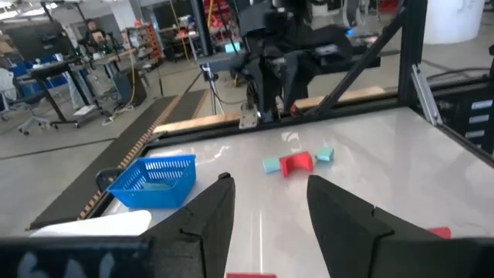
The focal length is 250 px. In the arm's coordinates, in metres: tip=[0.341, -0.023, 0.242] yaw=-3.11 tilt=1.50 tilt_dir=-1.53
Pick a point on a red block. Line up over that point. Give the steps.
Red block: at (299, 161)
Where the gripper would land: below the picture
Offset right in the picture ≈ 0.056 m
Offset up in the picture ≈ 0.351 m
Picture right, in the arm's axes = (cos(yaw), sin(yaw)) = (cos(-3.11), sin(-3.11)) = (-1.000, -0.032)
Picture up, in the arm's axes = (-sin(yaw), cos(yaw)) = (0.032, -1.000)
Move = offset right · picture right + offset up · picture up = 0.056 · (-1.000, -0.032) + 0.351 · (0.032, -1.000) = (-0.045, -0.353) m
Goal = tip + move = (0.341, -0.023) + (-0.045, -0.353) = (0.296, -0.376) m
Distance to move = √((-0.045)² + (-0.353)²) = 0.356 m
Already lined up (within 0.02 m)? 0.356 ≥ 0.02, so no
